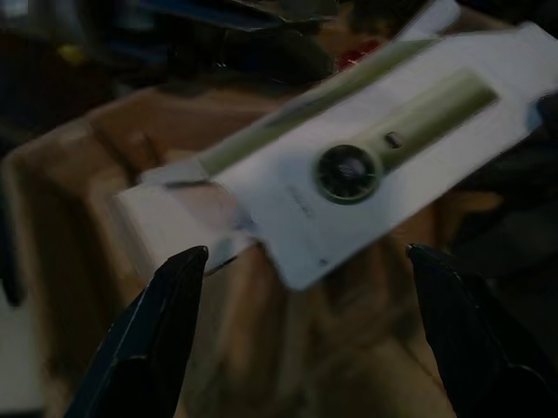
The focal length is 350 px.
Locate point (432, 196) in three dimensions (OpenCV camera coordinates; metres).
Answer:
(0.056, -0.003, 0.129)

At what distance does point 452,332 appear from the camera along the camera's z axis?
0.080m

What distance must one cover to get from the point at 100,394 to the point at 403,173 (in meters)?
0.114

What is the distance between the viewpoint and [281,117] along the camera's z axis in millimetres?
146

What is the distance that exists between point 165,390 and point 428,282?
0.232ft

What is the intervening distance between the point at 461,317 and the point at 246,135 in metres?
0.102

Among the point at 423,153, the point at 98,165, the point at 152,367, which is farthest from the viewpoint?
the point at 98,165

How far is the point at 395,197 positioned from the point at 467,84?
5.9 cm

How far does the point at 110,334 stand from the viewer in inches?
2.75

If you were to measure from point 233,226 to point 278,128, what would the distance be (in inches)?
1.72

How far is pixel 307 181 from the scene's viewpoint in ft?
0.440

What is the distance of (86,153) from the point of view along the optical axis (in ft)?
0.590

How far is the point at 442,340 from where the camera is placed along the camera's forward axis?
8.6 cm

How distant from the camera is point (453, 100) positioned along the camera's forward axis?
0.141m

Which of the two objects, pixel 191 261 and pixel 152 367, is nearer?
pixel 152 367

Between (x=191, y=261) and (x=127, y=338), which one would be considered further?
(x=191, y=261)

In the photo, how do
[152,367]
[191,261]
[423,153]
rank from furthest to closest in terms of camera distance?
[423,153] → [191,261] → [152,367]

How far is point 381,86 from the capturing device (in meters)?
0.145

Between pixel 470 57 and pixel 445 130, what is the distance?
3.8 cm

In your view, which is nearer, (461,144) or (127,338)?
(127,338)

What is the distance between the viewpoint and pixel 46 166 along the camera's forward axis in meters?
0.175

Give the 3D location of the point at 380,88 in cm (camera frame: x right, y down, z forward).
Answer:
(4.2, -4.8, 14.5)

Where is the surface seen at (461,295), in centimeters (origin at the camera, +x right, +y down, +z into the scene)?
(4.0, 2.0, 7.7)
